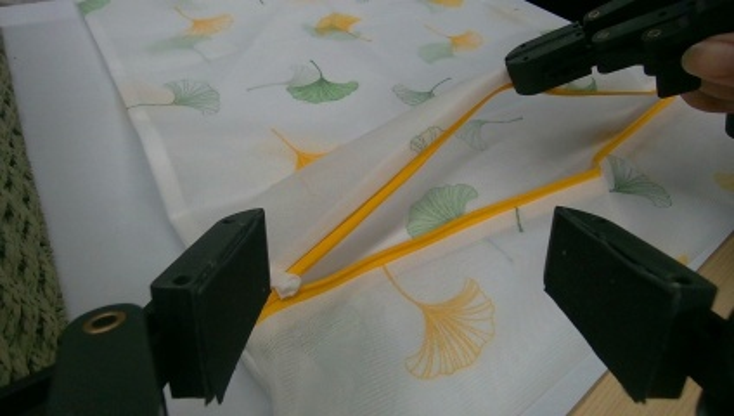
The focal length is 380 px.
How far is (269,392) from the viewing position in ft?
0.477

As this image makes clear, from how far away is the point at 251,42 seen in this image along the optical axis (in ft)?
1.069

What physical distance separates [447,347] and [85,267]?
17.1 cm

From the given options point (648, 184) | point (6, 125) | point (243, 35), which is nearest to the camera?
point (6, 125)

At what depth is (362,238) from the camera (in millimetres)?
197

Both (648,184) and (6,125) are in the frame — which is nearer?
(6,125)

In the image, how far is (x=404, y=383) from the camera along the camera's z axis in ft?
0.500

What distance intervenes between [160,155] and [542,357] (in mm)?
234

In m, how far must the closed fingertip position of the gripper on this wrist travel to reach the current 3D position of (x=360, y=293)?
0.072

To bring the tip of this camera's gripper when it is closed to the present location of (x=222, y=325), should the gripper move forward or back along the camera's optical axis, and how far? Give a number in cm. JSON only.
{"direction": "back", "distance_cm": 4.1}

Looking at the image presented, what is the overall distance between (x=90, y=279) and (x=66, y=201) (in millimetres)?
56

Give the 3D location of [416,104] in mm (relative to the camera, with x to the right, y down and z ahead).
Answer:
(37, -78, 285)

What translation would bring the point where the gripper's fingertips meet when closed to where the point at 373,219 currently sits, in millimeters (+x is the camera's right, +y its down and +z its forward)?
(-7, -2, 92)

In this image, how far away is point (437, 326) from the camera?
17.0 cm

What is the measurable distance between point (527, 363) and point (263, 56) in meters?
0.290

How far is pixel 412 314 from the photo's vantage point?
17.2 cm

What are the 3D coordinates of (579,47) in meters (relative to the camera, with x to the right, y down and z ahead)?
(0.107, -0.082, 0.189)

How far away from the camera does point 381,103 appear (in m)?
0.281

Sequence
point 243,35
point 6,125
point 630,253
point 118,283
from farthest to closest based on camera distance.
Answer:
point 243,35
point 6,125
point 118,283
point 630,253

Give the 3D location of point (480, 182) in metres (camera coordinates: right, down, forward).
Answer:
(0.070, -0.016, 0.233)

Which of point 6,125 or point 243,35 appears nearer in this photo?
point 6,125

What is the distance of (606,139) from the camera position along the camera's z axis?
0.274 meters

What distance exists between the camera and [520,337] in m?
0.170

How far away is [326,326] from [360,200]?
0.071m

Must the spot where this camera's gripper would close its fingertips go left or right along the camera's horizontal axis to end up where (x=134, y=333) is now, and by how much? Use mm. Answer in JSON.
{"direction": "left", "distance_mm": 47}

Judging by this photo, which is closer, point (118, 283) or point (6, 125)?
point (118, 283)
